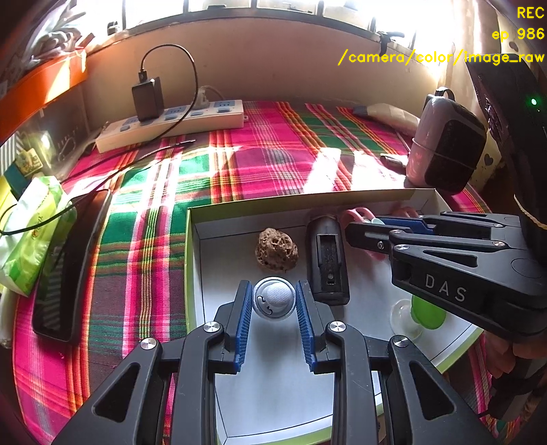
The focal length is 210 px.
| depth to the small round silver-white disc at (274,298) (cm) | 10.7 |
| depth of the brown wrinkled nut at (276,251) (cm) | 12.6 |
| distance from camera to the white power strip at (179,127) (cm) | 26.0 |
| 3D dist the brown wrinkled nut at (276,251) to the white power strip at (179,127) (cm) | 25.4 |
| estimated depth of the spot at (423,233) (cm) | 11.7 |
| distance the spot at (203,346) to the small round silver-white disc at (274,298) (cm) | 4.9 |
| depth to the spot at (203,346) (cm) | 6.6 |
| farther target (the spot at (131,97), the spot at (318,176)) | spot at (131,97) |
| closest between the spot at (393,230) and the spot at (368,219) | spot at (393,230) |
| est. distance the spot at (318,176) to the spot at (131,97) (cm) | 43.3 |
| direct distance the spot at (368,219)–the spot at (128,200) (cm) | 22.7 |
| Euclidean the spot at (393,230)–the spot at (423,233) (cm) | 3.2 |
